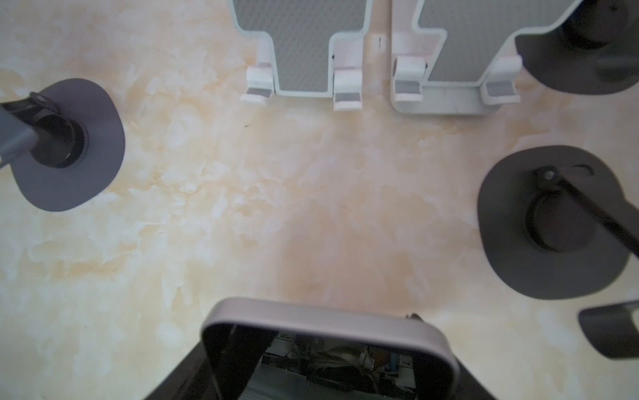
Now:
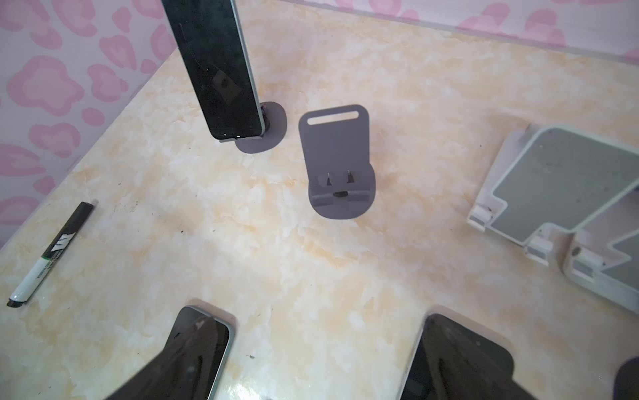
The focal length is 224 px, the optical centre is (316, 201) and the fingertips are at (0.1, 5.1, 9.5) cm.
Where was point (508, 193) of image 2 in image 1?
[259, 14]
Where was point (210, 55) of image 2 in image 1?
out of view
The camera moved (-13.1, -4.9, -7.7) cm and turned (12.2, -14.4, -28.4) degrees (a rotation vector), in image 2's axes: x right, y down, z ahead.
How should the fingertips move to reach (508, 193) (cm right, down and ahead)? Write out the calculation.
In image 1: (259, 14)
Lens distortion: small
Without the rotation = (259, 14) rotated by (-12.2, 14.4, 28.4) degrees = (391, 89)
Parallax in x = 391 − 508 = -117 px
Pixels from centre = 391 − 316 = 75 px
Depth = (focal length × move right − pixels from centre × move ahead) ÷ parallax = (224 × (-13.1) − 75 × (-7.7)) ÷ (-117) = (-2934.4 − (-577.5)) ÷ (-117) = -2356.9 ÷ (-117) = 20.1 cm
Right of the camera = (x − centre x) × depth ÷ focal length = (508 − 316) × 20.1 ÷ 224 = 17.2 cm
Down from the camera = (y − centre y) × depth ÷ focal length = (193 − 201) × 20.1 ÷ 224 = -0.7 cm
From the fingertips = (right, down, depth) − fingertips = (17.2, -0.7, 20.1) − (0.1, 5.1, 9.5) = (17.1, -5.8, 10.6) cm
Between the fingers? no
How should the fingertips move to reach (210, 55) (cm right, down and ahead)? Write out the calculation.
In image 1: out of view, so can't triangulate
Depth by eye ≈ 23.1 cm
Right of the camera ≈ -11.0 cm
Down from the camera ≈ -14.0 cm
From the fingertips = (right, down, depth) − fingertips = (-11.0, -14.0, 23.1) − (0.1, 5.1, 9.5) = (-11.1, -19.1, 13.6) cm
Between the fingers? no
